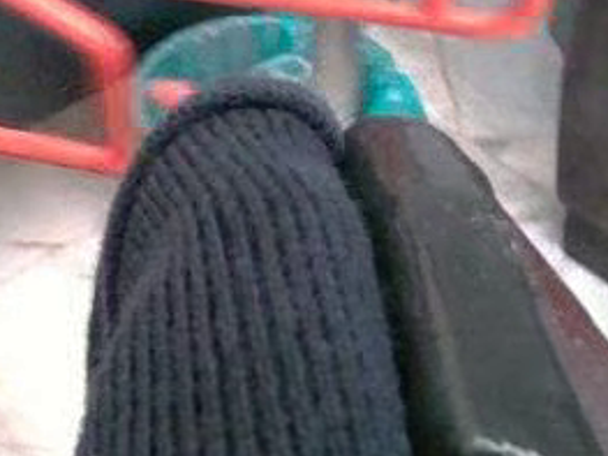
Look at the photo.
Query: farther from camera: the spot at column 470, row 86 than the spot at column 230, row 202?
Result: Yes.
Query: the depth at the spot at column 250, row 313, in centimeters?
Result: 6.2 centimeters.
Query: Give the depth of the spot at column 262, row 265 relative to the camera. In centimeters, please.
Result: 6.5 centimeters.
